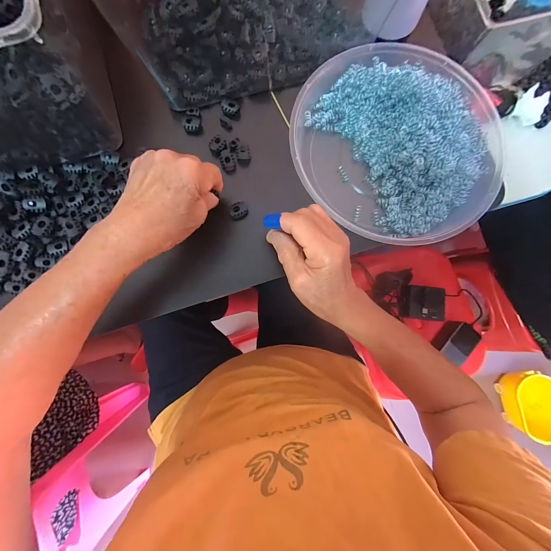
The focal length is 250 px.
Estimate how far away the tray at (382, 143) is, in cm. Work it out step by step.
Edges: (289, 142), (501, 142)
Physical size ≈ 24.4 cm
Apparent size = 501 - 289 = 212 px
Distance from the camera = focal length * physical size / apparent size = 250 * 24.4 / 212 = 28.8 cm
